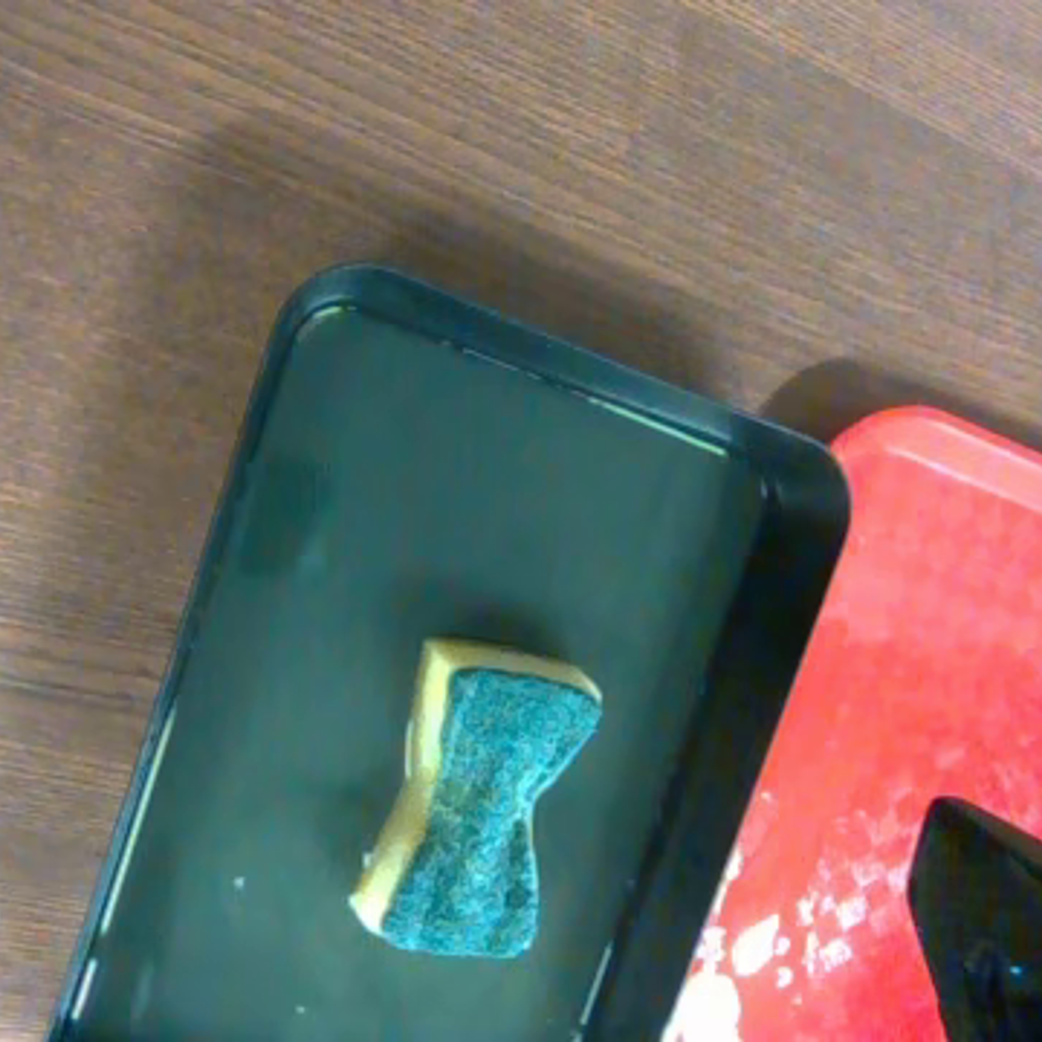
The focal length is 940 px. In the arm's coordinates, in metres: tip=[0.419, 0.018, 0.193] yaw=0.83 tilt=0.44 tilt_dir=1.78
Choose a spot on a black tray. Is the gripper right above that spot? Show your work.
Black tray: at (490, 490)
Spot straight below the gripper: (278, 565)
Error right in the picture: about 0.068 m
Error up in the picture: about 0.022 m
Picture right, in the arm's axes = (cos(yaw), sin(yaw)) = (cos(0.83), sin(0.83)) = (0.675, 0.738)
Picture up, in the arm's axes = (-sin(yaw), cos(yaw)) = (-0.738, 0.675)
Move = error right * picture right + error up * picture up = 0.068 * (0.675, 0.738) + 0.022 * (-0.738, 0.675) = (0.030, 0.065) m
Target = tip + move = (0.419, 0.018) + (0.030, 0.065) = (0.449, 0.083) m
Length of the move = sqrt(0.030^2 + 0.065^2) = 0.072 m
Lined up (within 0.02 m)? 0.072 >= 0.02, so no
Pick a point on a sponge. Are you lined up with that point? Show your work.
Sponge: at (507, 707)
Spot straight below the gripper: (278, 565)
Error right in the picture: about 0.066 m
Error up in the picture: about -0.041 m
Picture right, in the arm's axes = (cos(yaw), sin(yaw)) = (cos(0.83), sin(0.83)) = (0.675, 0.738)
Picture up, in the arm's axes = (-sin(yaw), cos(yaw)) = (-0.738, 0.675)
Move = error right * picture right + error up * picture up = 0.066 * (0.675, 0.738) + (-0.041) * (-0.738, 0.675) = (0.075, 0.021) m
Target = tip + move = (0.419, 0.018) + (0.075, 0.021) = (0.494, 0.039) m
Length of the move = sqrt(0.075^2 + 0.021^2) = 0.078 m
Lined up (within 0.02 m)? 0.078 >= 0.02, so no
